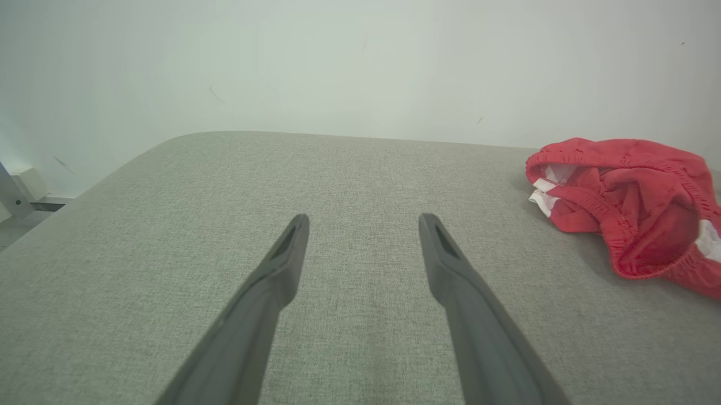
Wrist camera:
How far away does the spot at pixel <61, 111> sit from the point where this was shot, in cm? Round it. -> around 61 centimetres
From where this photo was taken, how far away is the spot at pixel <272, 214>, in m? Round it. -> around 0.27 metres
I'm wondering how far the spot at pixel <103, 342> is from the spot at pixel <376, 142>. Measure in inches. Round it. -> around 15 inches
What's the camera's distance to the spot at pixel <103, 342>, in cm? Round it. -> around 17 centimetres
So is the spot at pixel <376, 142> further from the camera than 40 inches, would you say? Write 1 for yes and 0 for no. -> 0
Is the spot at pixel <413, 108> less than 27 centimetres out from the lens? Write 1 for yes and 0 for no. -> 0
